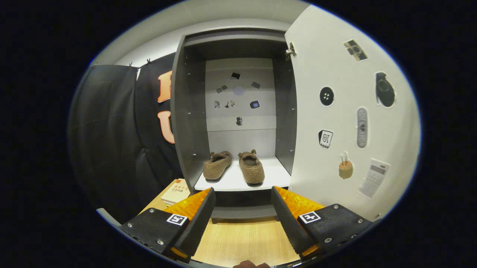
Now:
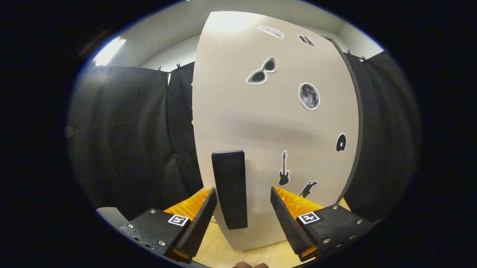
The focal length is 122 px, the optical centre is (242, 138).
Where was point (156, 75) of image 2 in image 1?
[127, 71]
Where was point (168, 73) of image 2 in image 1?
[138, 69]
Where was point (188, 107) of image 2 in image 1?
[153, 100]
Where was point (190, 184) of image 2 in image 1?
[161, 179]
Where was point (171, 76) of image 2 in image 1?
[141, 71]
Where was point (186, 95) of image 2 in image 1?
[152, 89]
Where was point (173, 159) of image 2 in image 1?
[143, 154]
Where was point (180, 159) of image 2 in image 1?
[149, 153]
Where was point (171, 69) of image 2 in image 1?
[141, 64]
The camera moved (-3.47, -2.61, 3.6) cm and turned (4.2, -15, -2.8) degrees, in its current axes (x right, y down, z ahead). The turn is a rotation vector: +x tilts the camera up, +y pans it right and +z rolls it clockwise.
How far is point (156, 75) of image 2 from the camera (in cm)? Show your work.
In image 1: (127, 71)
Lens distortion: too large to triangulate
Depth by eye ≈ 81.9 cm
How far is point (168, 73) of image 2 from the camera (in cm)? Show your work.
In image 1: (138, 69)
Lens distortion: too large to triangulate
Depth by eye ≈ 92.6 cm
